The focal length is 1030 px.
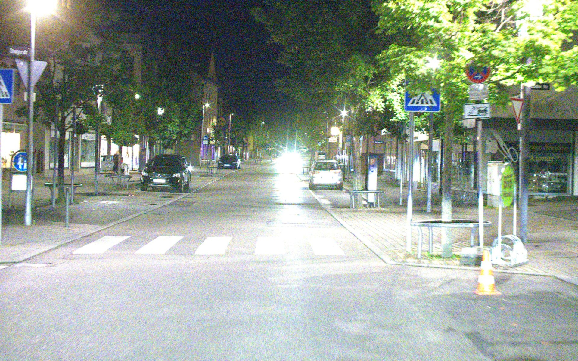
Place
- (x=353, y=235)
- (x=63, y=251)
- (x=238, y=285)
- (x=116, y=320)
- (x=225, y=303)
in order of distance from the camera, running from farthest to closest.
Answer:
(x=353, y=235), (x=63, y=251), (x=238, y=285), (x=225, y=303), (x=116, y=320)

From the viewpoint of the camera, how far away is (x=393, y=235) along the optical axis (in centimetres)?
2192

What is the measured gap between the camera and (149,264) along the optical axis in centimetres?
1565

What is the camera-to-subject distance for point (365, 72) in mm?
30356

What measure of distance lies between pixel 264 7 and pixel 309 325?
80.6 ft

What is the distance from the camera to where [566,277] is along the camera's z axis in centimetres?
1378

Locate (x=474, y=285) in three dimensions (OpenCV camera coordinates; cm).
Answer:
(238, 137, 1312)

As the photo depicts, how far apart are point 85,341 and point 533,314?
4532mm

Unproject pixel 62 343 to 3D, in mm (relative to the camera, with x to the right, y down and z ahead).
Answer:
(-1944, 1431, 8912)

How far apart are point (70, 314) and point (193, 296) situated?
1.80 m

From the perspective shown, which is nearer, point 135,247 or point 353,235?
point 135,247

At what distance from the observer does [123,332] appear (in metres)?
9.41

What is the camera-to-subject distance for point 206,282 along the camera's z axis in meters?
13.4

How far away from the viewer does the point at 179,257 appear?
16.8m

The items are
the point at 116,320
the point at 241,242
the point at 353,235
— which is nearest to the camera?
the point at 116,320

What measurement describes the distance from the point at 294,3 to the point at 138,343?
24738 mm

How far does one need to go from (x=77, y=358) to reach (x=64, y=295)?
386 centimetres

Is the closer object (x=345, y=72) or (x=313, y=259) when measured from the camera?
(x=313, y=259)

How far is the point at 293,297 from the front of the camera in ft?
39.1

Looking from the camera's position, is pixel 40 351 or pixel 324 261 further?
pixel 324 261

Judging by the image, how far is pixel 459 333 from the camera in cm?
933

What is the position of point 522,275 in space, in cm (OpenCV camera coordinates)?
(320, 133, 1405)

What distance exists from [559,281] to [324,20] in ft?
63.3
